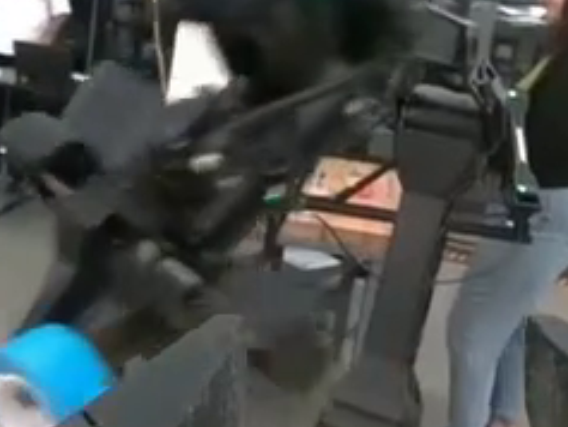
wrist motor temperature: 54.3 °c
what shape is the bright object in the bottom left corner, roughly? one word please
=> cylindrical
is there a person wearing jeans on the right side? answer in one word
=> yes
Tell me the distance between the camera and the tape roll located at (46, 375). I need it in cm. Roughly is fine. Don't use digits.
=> thirty-one centimetres
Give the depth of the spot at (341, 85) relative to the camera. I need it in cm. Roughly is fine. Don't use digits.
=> thirty-six centimetres
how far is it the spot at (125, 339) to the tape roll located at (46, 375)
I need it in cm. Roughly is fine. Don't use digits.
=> three centimetres
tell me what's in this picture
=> a blurry indoor view of dark mechanical equipment, with a blue roll at the lower left and a person in light blue jeans standing on the right.
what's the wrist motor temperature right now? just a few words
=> it's 54.3 °c
